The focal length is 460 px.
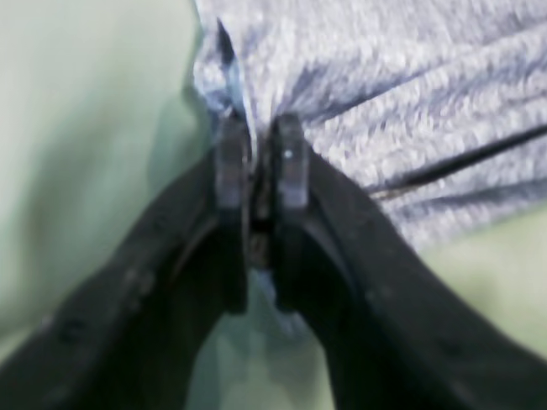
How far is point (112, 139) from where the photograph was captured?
5.60 inches

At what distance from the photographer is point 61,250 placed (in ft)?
0.453

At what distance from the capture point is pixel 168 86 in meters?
0.145

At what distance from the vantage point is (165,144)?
5.67 inches

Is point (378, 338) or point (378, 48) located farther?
point (378, 48)

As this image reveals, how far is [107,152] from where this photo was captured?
5.59 inches

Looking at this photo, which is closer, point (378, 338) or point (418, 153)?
point (378, 338)

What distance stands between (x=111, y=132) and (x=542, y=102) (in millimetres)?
136

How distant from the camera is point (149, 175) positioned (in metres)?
0.143

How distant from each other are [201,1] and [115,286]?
4.36 inches

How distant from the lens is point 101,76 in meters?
0.144

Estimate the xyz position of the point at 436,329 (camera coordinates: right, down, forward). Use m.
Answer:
(0.021, 0.016, 0.061)

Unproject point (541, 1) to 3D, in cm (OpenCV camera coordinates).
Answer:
(9.1, -6.9, 15.1)

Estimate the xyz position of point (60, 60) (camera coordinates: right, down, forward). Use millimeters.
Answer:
(-68, -47, 143)

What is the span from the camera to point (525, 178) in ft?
0.464

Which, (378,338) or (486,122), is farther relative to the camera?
(486,122)

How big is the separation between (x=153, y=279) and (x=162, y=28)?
10.4 centimetres

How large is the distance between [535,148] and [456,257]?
0.042m

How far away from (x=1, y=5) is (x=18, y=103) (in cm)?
3.4

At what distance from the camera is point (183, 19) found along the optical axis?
0.148 m

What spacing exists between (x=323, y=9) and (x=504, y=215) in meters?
0.087
